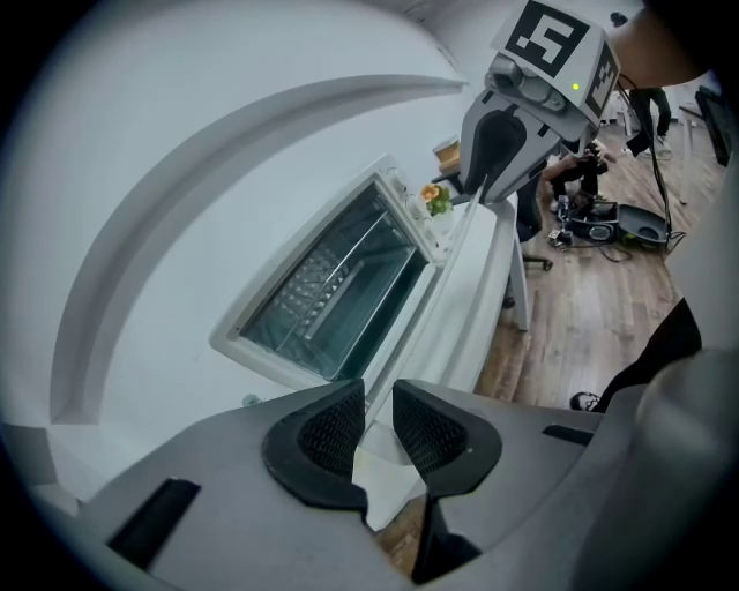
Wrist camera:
Seen from the camera, which is farther off, the point at (251,324) or the point at (304,211)?
Answer: the point at (304,211)
Of the point at (283,219) and the point at (420,232), which sits deeper in the scene?
Answer: the point at (283,219)
Any idea how far the point at (512,398) is from the point at (283,219)? No need to be exact.
Answer: 51 inches
What's the distance from my viewpoint to the point at (323,140)? No need to be exact.
Answer: 25 inches
